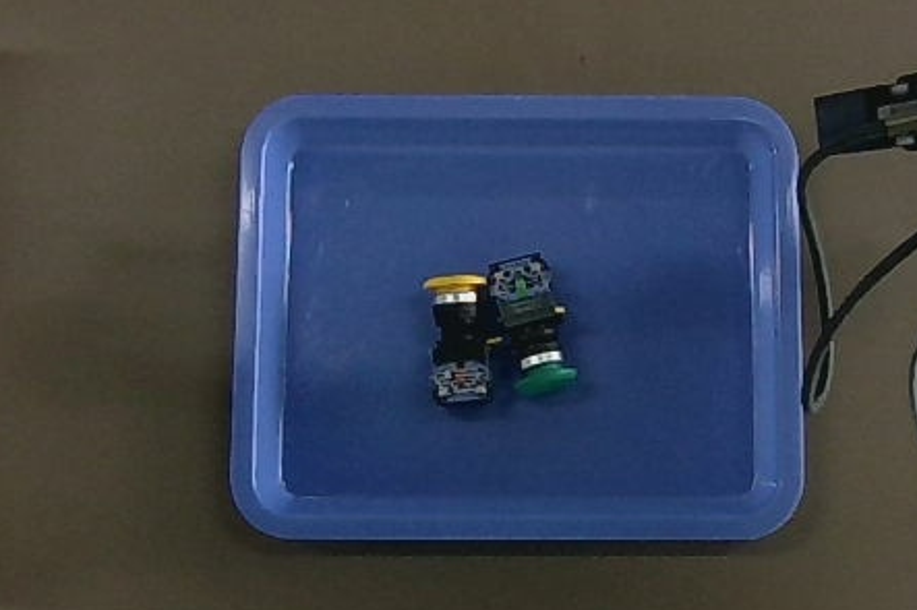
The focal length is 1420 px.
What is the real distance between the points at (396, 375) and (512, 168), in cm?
14.8
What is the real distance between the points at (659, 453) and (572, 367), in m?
0.076
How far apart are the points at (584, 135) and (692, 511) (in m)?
0.242
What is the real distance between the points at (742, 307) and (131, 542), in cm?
39.9
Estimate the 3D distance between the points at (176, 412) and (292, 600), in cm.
13.5
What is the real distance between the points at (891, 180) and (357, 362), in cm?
35.4
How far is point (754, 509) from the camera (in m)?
0.848
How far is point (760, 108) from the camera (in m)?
0.888
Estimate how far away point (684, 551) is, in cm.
85.9
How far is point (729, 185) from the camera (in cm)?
89.0
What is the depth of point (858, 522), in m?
0.864
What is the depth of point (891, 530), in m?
0.862
